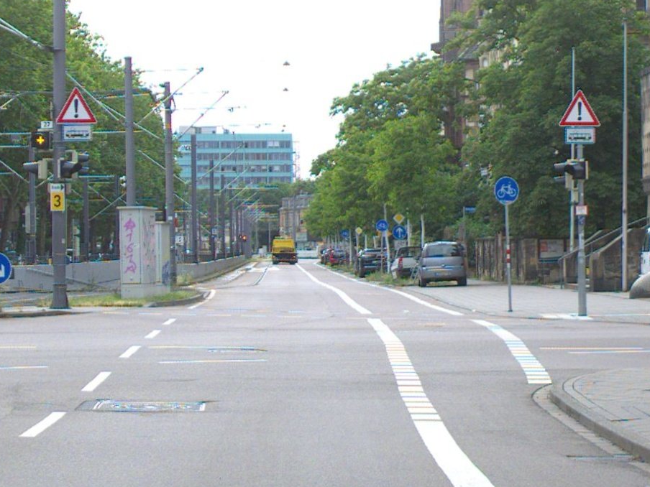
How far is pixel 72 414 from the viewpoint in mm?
21333

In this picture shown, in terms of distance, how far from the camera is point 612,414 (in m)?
21.3

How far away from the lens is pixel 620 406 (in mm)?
22188

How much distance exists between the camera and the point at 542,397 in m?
24.1

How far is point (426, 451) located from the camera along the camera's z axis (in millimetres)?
18404

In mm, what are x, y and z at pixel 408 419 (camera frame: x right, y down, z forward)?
(728, 1534, 21629)

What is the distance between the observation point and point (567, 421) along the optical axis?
70.9ft

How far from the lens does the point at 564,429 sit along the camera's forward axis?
68.0 ft

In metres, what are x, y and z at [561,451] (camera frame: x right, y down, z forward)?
(1.80, 1.58, 18.82)

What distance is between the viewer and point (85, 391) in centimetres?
2438

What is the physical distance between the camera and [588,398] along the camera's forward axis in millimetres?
23127
